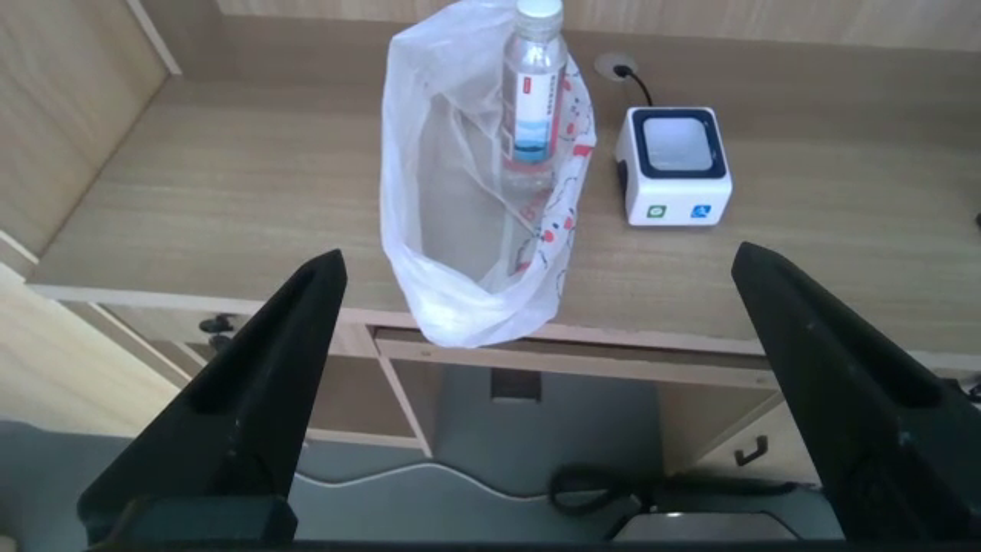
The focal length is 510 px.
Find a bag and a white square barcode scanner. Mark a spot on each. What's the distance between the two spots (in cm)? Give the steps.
Bag: pixel (479, 232), depth ~ 51.7 cm
White square barcode scanner: pixel (672, 167), depth ~ 49.6 cm
Difference across the image ~ 19.8 cm
Depth difference = 51.7 - 49.6 = 2.1 cm
Total distance = sqrt(difference across the image**2 + depth difference**2) = sqrt(19.8**2 + 2.1**2) = 19.9 cm
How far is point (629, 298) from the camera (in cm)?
48.1
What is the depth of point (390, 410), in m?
1.019
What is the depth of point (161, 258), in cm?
50.3
